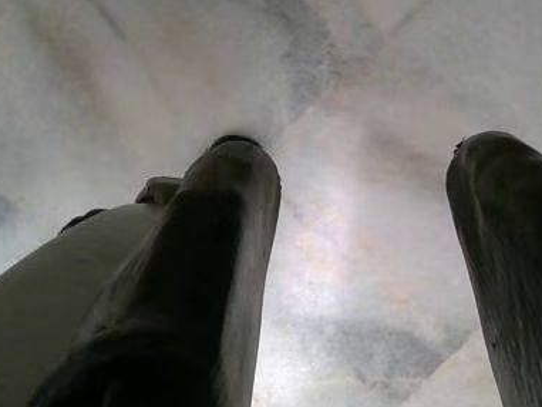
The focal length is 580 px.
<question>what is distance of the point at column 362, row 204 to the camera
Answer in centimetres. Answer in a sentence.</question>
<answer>In this image, the depth of the point at column 362, row 204 is roughly 62.4 centimetres.</answer>
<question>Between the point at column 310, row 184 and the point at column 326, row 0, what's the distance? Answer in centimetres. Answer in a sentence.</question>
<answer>A straight line from the point at column 310, row 184 to the point at column 326, row 0 would be 19.2 centimetres long.</answer>
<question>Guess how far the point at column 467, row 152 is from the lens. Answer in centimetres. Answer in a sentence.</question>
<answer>The camera is separated from the point at column 467, row 152 by 9.2 centimetres.</answer>
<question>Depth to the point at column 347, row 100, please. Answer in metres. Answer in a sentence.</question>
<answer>From the lens, the point at column 347, row 100 is about 0.602 metres away.</answer>
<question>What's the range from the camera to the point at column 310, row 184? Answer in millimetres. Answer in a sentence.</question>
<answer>The distance from the camera to the point at column 310, row 184 is 619 millimetres.</answer>
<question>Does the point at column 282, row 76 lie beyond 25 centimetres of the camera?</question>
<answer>Yes.</answer>
